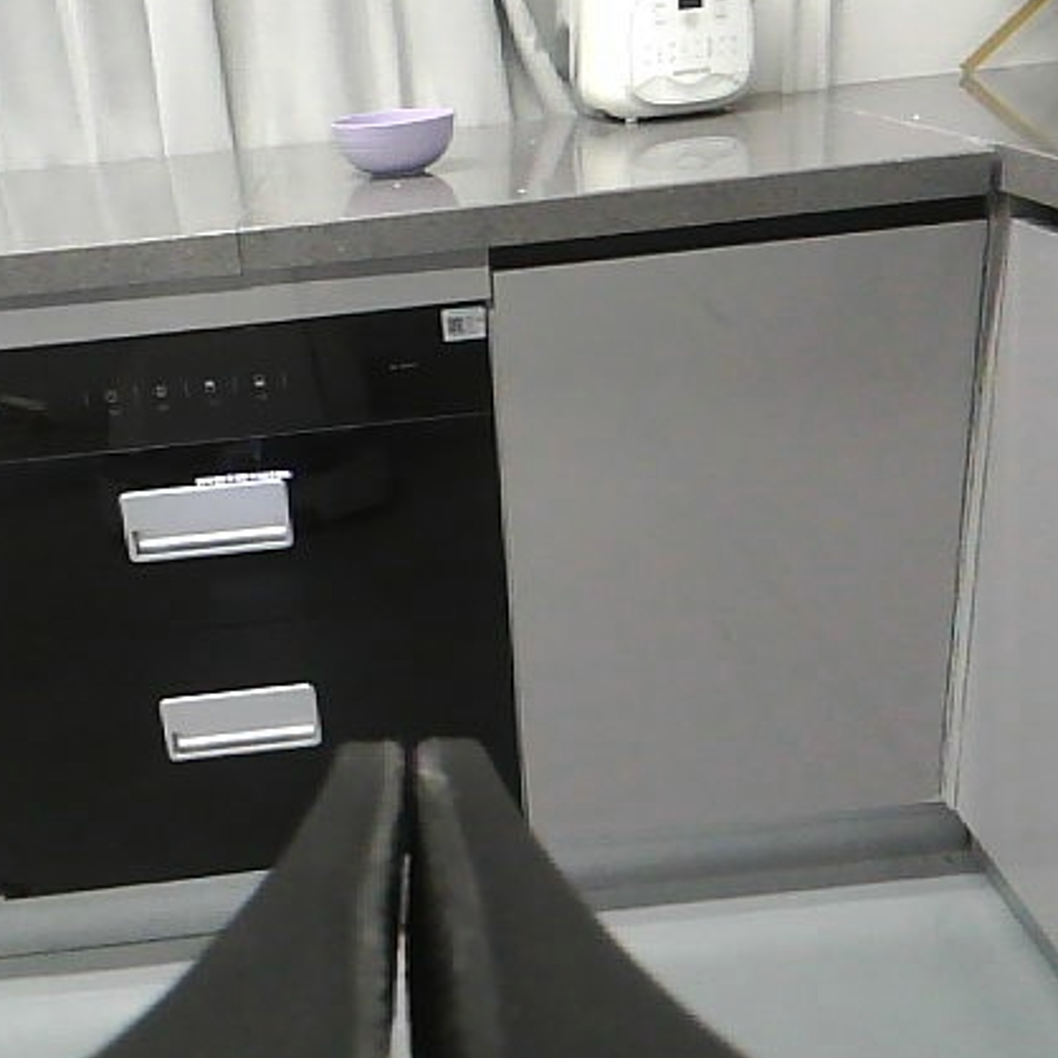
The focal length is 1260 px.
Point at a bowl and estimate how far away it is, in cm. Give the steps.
Location: (393, 140)
Endpoints: (338, 147), (452, 140)
Apparent span = sqrt((452 - 338)^2 + (147 - 140)^2) = 114 px
True span: about 11.8 cm
Depth = focal length * true span / apparent span = 1260 * 11.8 / 114 = 130.4 cm
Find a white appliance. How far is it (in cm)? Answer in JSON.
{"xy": [661, 29], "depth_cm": 147.0}
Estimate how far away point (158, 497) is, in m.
1.239
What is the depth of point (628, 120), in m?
1.558
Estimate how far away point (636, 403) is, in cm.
121.4
